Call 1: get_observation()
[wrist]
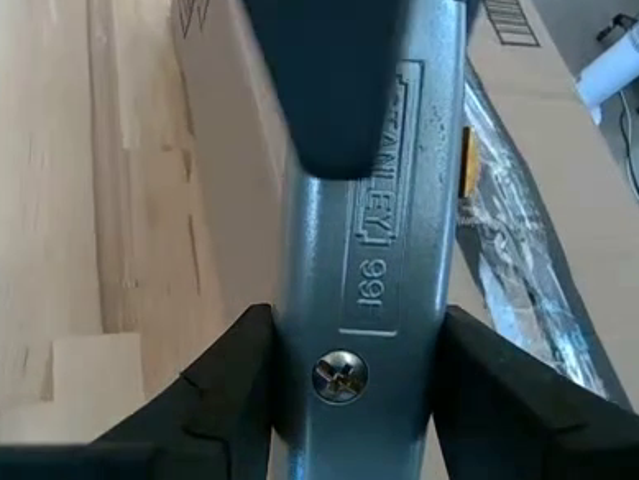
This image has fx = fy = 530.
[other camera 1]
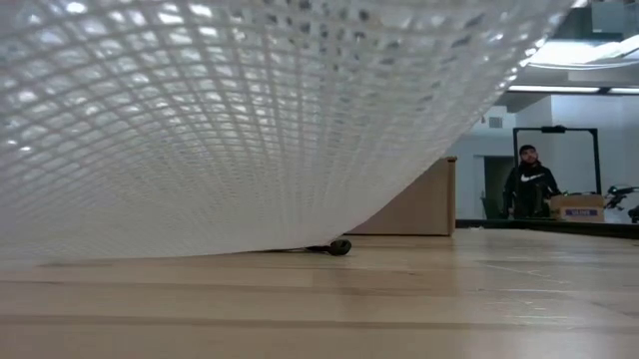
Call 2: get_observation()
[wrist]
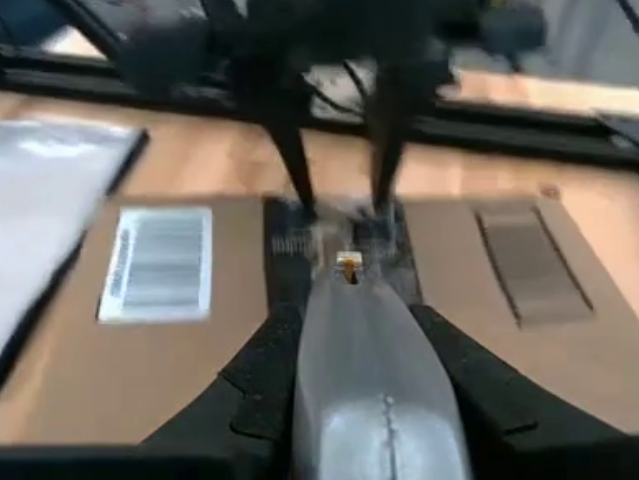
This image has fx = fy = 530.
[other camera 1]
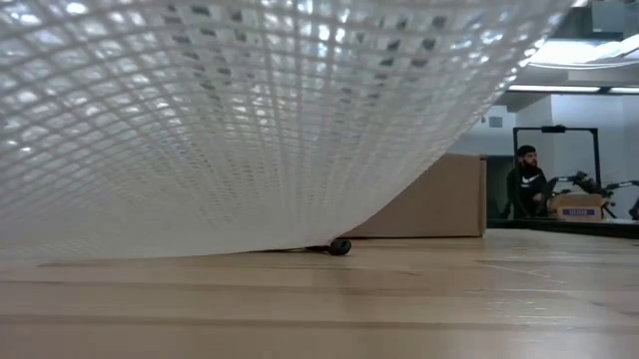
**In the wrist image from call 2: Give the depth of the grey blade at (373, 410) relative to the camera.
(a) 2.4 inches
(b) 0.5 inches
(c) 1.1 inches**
(a)

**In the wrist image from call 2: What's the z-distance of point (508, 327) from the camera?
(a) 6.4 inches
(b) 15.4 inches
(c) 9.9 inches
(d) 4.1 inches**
(c)

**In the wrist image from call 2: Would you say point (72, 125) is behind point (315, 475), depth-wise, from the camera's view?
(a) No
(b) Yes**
(b)

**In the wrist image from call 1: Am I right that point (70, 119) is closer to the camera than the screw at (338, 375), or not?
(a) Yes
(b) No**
(b)

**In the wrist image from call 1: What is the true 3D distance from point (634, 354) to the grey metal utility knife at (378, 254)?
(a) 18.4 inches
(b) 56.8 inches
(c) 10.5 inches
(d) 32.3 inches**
(c)

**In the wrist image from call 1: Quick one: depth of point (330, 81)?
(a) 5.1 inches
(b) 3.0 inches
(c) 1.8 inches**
(b)

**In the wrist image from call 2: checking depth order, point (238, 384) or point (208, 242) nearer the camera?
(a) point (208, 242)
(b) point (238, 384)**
(b)

